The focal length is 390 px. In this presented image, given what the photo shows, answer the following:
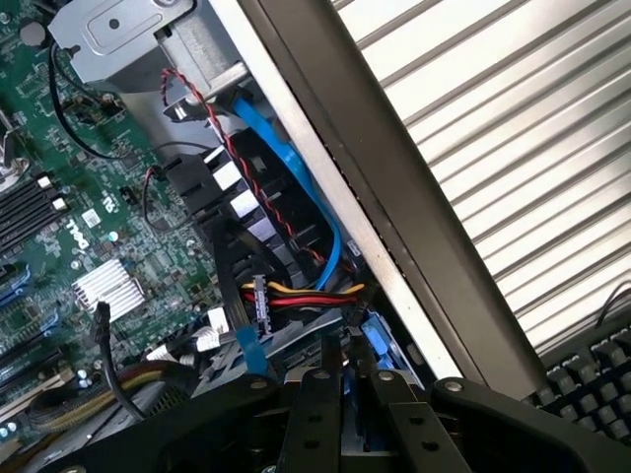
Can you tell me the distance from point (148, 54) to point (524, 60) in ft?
1.029

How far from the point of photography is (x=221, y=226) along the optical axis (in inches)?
7.32

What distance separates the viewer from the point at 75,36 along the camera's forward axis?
0.770 ft

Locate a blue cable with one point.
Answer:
[294, 162]

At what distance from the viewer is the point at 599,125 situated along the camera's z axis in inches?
13.79

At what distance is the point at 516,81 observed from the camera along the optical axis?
1.136 feet

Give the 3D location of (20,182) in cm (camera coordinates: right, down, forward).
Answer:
(-24.8, -4.9, 32.3)

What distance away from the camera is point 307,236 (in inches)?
9.31

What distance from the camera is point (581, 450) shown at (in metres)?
0.076

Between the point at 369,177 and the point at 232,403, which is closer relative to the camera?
the point at 232,403

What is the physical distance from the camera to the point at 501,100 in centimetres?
34.7

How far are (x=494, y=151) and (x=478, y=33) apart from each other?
0.343 feet

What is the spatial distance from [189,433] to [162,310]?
273 millimetres

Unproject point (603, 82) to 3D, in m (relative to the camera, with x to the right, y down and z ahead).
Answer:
(0.261, -0.144, 0.347)

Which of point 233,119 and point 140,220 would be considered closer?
point 233,119

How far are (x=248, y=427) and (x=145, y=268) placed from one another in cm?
26.9

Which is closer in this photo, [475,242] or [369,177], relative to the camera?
[369,177]

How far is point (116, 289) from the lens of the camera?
324mm
